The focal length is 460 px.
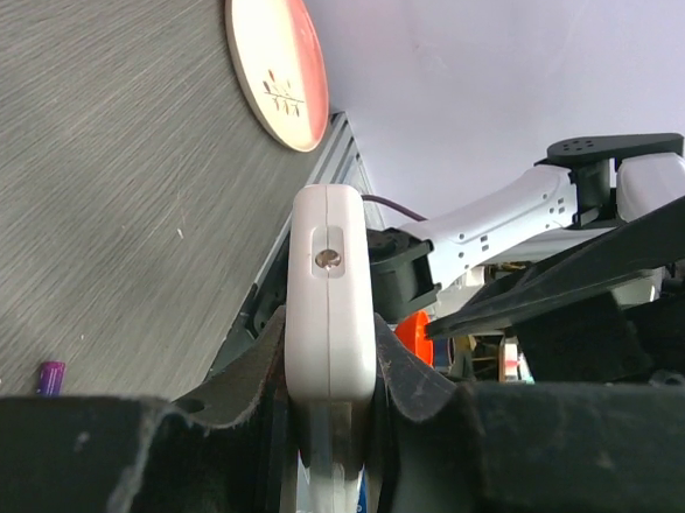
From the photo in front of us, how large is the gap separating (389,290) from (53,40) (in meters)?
0.307

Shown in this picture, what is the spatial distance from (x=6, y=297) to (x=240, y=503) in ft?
0.766

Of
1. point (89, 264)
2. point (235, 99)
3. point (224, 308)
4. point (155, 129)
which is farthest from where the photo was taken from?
point (235, 99)

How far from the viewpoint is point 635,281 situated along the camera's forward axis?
0.202 m

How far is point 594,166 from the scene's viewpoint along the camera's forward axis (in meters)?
0.478

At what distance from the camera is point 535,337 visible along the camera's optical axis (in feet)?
0.717

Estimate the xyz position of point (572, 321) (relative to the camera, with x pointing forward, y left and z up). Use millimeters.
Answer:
(210, -106, -30)

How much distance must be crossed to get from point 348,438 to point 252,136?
1.344 feet

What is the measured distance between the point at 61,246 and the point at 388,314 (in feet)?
0.897

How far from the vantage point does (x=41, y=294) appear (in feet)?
0.814

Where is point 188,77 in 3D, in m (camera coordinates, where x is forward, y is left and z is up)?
(0.377, 0.127, 0.148)

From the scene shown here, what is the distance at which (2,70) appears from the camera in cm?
24.0

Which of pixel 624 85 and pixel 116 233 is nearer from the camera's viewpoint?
pixel 116 233

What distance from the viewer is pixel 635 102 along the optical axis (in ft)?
1.955

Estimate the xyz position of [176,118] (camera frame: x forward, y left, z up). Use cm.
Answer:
(36.1, 13.1, 10.9)

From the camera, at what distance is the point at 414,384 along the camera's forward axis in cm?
8.8

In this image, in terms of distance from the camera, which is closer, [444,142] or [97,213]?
[97,213]

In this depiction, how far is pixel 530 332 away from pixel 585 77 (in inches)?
20.03

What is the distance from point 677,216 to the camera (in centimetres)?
17.6

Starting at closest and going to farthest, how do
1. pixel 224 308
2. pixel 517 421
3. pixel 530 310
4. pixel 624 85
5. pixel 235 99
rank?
pixel 517 421 < pixel 530 310 < pixel 224 308 < pixel 235 99 < pixel 624 85

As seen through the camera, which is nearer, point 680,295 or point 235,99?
point 680,295

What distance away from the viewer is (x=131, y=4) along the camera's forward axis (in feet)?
1.072

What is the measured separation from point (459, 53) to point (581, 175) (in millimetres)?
241
